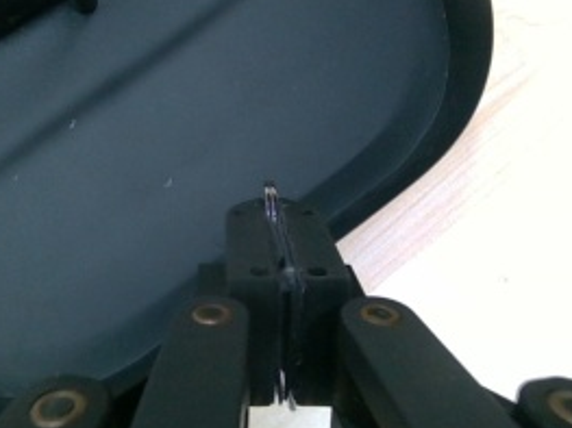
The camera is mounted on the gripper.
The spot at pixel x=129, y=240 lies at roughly 200 millimetres from the camera.
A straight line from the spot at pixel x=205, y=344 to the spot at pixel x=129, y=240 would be 146 millimetres long.
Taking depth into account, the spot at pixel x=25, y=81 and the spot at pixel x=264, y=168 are 110 millimetres apart.
